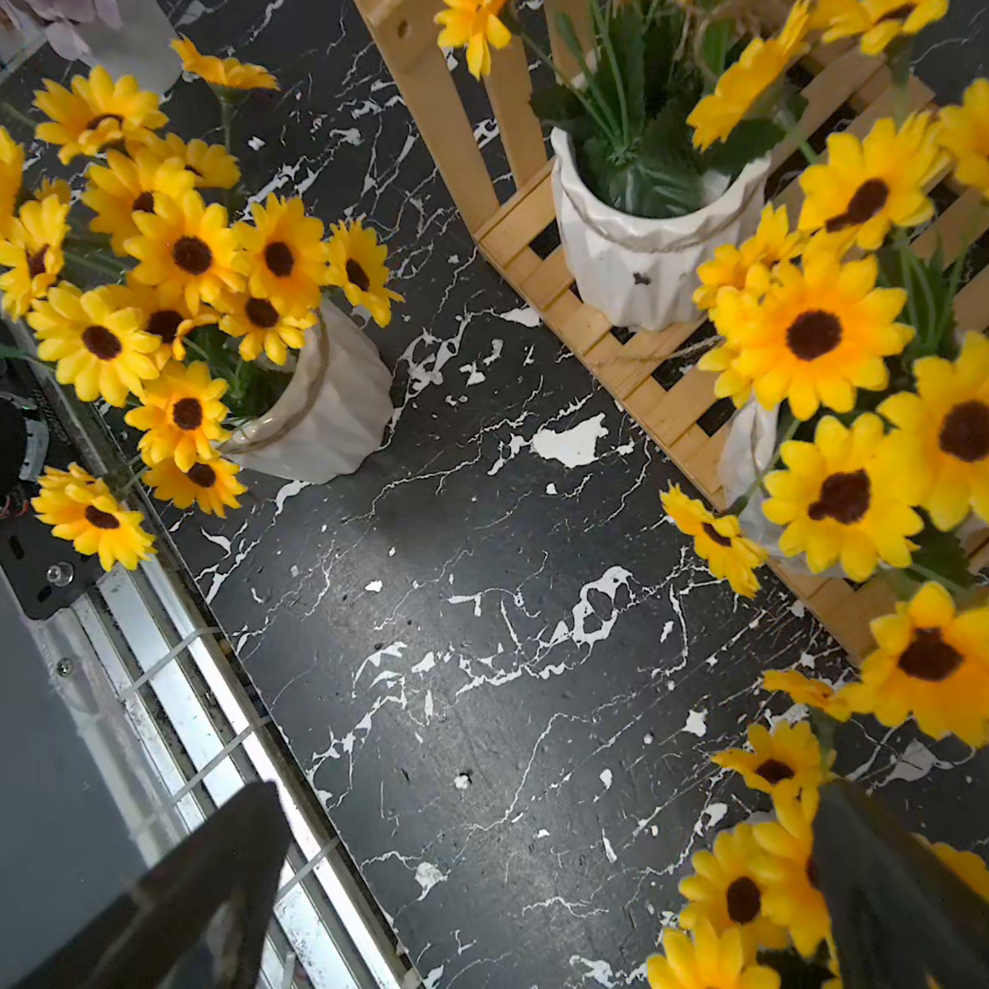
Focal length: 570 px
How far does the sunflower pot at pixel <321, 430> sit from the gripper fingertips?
22 cm in a straight line.
